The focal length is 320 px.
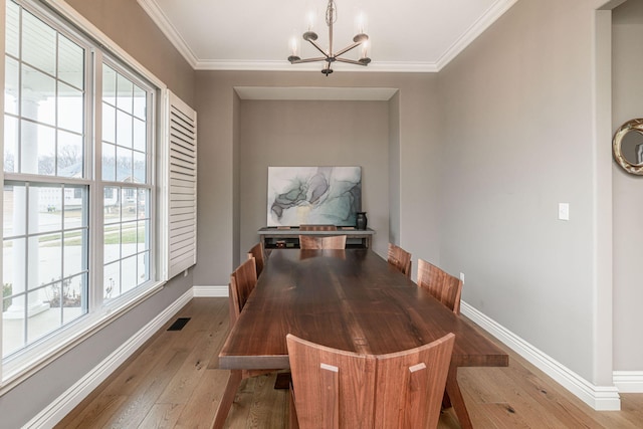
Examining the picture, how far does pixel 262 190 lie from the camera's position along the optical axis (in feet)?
14.7

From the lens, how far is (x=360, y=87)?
397 centimetres

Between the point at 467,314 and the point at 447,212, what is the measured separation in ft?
3.86

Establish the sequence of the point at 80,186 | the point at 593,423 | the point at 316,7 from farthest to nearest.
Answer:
the point at 316,7 → the point at 80,186 → the point at 593,423

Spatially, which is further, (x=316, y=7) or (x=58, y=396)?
(x=316, y=7)

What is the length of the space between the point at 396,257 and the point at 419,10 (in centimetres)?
221

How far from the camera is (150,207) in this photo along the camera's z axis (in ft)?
9.79

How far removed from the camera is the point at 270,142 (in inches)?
177

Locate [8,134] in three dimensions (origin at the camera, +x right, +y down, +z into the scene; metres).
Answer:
(-1.51, -0.39, 1.53)

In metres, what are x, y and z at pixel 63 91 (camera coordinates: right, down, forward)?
(-1.53, -0.73, 1.88)

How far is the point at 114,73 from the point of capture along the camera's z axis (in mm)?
2402

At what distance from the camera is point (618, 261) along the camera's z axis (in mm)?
1945

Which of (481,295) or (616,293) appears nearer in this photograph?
(616,293)

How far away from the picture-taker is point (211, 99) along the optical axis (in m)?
3.94

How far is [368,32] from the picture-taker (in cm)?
320

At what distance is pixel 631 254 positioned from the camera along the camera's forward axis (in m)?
1.95

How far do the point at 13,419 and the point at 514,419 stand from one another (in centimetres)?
253

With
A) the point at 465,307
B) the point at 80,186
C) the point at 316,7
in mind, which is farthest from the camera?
the point at 465,307

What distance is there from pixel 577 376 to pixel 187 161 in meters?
3.85

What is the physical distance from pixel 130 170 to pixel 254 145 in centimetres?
203

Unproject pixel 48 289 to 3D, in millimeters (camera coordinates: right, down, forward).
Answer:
(-1550, 428, 1801)

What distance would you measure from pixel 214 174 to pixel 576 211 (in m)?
3.55

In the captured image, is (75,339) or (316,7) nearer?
(75,339)
